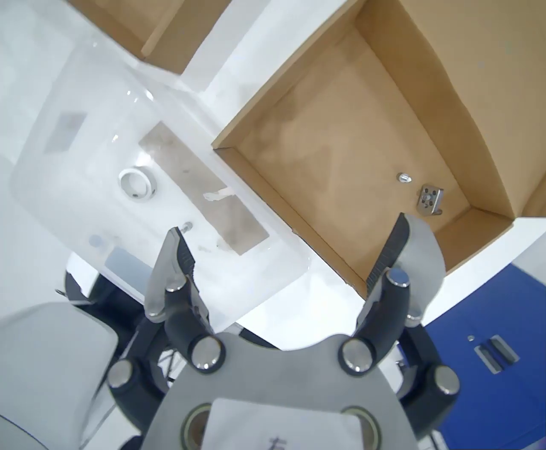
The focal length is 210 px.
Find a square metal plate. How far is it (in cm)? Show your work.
Pixel: (431, 200)
Edges: (428, 215), (430, 185)
Apparent size = sqrt((430 - 428)^2 + (215 - 185)^2) = 30 px
Real size ≈ 4.2 cm
Depth = focal length * real size / apparent size = 210 * 4.2 / 30 = 29.4 cm
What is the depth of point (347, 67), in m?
0.237
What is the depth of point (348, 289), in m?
0.362
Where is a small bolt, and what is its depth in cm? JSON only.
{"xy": [405, 178], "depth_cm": 28.1}
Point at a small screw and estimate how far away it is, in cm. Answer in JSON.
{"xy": [186, 225], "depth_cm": 30.9}
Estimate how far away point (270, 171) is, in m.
0.279
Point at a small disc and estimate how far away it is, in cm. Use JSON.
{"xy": [94, 241], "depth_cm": 23.9}
